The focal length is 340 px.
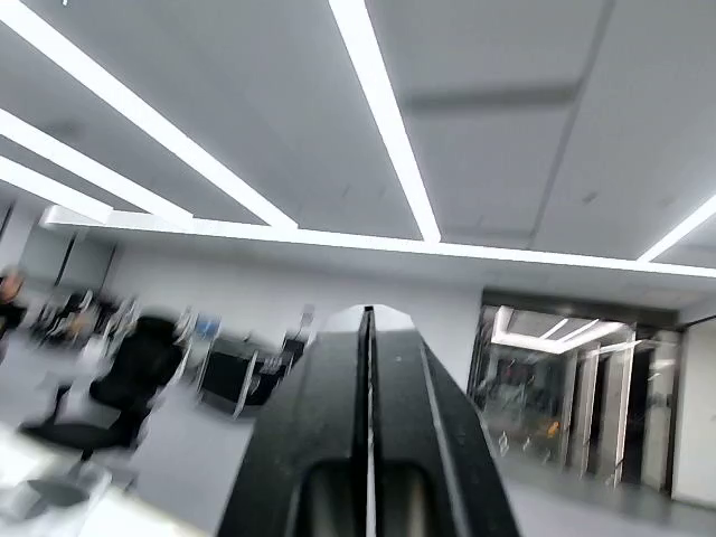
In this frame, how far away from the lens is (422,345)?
6.7 cm

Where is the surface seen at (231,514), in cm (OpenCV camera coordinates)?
(-2.0, 3.3, 5.1)

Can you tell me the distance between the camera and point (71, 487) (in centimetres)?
58.7

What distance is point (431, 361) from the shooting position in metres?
0.065

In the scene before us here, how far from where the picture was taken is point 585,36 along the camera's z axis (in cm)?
152.7

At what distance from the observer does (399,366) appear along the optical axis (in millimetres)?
63

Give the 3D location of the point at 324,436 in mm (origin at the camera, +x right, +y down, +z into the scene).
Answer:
(-6, 23, 54)

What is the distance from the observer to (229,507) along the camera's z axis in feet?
0.169

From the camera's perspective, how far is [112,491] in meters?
0.716

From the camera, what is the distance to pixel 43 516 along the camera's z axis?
0.490 m

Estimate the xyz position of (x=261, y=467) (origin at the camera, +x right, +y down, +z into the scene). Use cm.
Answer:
(-1.6, 2.8, 5.4)

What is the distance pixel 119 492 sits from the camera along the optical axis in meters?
0.718
